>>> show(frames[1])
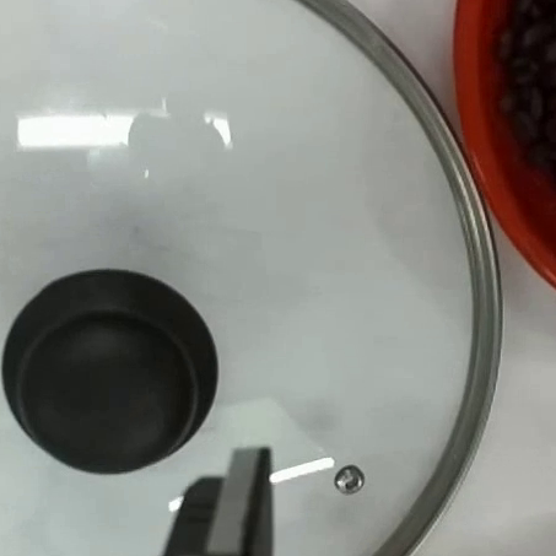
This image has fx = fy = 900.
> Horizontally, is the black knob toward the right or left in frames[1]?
left
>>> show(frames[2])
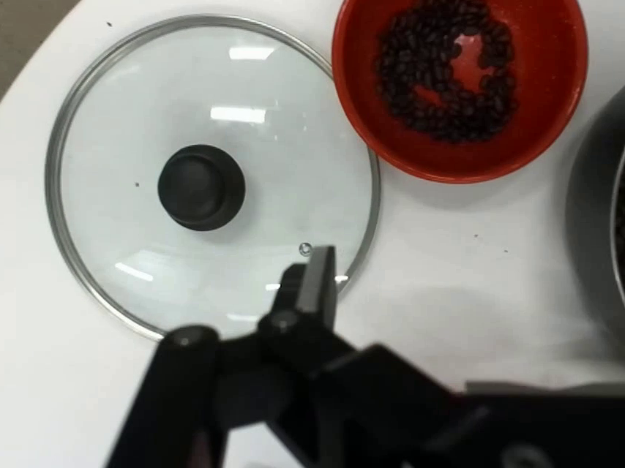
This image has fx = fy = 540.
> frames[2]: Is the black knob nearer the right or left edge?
left
